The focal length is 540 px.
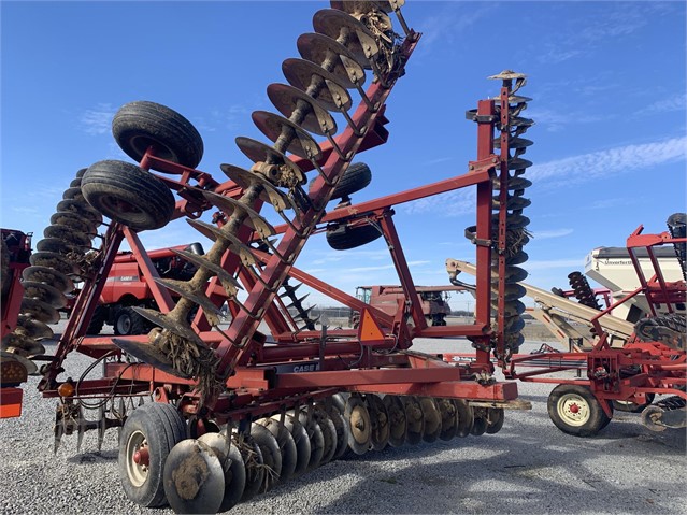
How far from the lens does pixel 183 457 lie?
3.24m

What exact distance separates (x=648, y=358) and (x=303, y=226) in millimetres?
5389

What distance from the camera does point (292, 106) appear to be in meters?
3.56

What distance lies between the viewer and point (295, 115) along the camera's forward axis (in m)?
3.48

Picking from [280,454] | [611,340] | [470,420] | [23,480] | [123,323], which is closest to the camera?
[280,454]

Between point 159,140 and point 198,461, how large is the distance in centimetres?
278

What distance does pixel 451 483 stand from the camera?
456cm

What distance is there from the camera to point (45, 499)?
3.92 metres

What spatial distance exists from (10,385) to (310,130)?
2747mm

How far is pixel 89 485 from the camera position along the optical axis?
4242mm

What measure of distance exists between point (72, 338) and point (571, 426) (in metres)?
5.75

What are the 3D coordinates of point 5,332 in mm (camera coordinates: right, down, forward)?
(-2743, 612, 4418)

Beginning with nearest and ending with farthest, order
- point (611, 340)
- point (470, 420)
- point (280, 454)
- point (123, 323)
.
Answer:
point (280, 454) < point (470, 420) < point (611, 340) < point (123, 323)

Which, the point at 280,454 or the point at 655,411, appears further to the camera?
the point at 655,411

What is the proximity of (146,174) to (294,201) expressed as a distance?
1.32 meters

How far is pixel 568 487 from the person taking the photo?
4.52 m

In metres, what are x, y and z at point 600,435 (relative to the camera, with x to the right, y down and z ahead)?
(3.18, 2.21, 6.72)

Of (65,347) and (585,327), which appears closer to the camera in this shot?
(65,347)

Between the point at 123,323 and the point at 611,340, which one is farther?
the point at 123,323

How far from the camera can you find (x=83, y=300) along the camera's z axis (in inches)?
201

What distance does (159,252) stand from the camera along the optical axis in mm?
10906

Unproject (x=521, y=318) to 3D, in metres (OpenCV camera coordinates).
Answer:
(1.69, 0.58, 5.16)

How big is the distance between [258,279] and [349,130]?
1.22 meters
